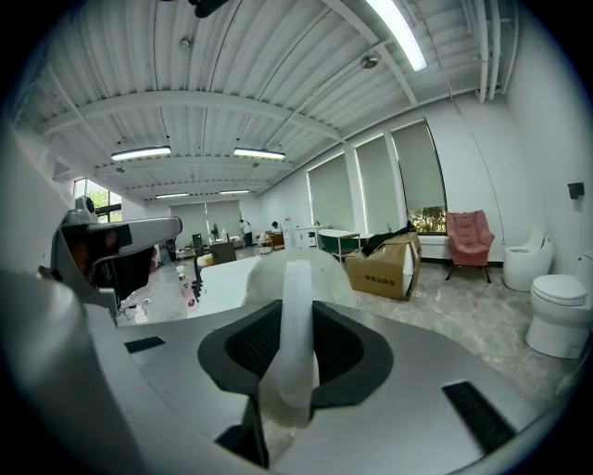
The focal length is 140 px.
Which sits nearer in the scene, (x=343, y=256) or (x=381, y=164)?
(x=343, y=256)

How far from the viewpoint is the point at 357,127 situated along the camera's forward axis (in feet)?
7.806

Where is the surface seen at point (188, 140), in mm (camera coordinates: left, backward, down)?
(2242, -2084, -1856)

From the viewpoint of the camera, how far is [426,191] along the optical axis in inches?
76.72

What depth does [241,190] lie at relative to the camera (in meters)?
4.936

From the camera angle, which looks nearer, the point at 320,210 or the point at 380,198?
the point at 380,198

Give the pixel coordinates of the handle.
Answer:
(297, 319)

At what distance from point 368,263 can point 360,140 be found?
2720 mm

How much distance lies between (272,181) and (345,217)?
3.319m

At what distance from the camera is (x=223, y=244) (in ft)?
8.672

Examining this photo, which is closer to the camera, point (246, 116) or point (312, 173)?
point (246, 116)

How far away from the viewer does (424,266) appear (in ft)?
6.104

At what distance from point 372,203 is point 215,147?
3726mm

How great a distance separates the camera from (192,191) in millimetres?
4187

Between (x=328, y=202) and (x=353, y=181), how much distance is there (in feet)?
3.099

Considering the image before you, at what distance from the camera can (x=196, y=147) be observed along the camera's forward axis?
2.412 meters

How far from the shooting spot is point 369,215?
115.11 inches

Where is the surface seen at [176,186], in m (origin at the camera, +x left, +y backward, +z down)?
(4.324, -3.864, -1.599)
